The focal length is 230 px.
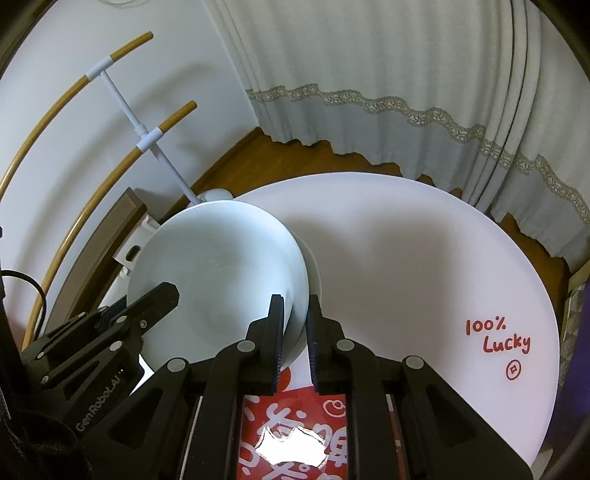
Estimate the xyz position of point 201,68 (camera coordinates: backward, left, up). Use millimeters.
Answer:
(-1016, 558, 1081)

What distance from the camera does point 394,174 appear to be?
112.6cm

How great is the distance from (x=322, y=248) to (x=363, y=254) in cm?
4.3

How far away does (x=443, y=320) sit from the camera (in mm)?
165

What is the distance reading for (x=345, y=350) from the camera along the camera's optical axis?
0.241 feet

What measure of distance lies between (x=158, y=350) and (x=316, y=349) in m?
0.12

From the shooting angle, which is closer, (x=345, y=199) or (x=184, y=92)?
(x=345, y=199)

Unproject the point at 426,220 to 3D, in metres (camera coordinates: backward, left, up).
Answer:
(-0.214, -0.147, 0.025)

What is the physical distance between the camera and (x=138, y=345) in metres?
0.10

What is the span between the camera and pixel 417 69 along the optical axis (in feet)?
1.84

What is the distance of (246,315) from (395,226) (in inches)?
6.76

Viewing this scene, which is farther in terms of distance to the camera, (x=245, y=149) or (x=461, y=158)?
(x=245, y=149)

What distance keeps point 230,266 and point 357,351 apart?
0.13 meters

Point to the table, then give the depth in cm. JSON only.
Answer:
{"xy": [406, 259], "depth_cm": 20.4}

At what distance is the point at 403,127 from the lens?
85.6 cm

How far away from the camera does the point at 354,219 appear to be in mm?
240

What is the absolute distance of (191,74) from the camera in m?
1.00
